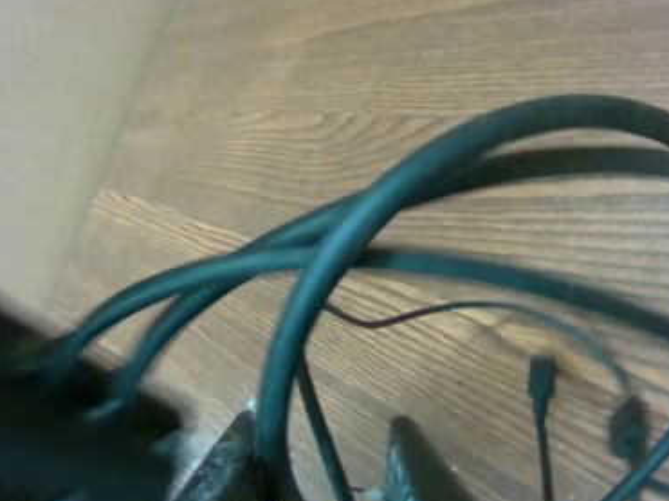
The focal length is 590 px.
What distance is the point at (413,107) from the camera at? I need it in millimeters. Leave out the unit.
429
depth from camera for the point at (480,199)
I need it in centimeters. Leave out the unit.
35.9
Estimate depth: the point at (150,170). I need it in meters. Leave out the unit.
0.742
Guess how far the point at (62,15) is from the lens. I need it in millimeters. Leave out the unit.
792
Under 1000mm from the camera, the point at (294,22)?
yes
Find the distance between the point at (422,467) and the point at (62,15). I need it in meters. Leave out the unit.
0.887
